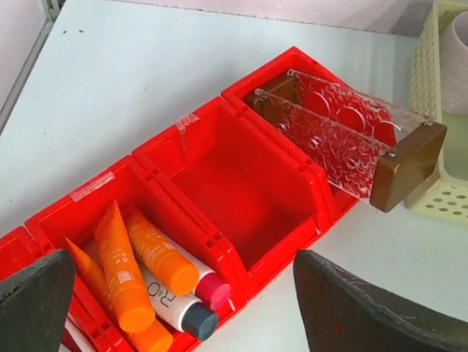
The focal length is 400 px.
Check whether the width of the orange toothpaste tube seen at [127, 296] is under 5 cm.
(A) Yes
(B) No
(A)
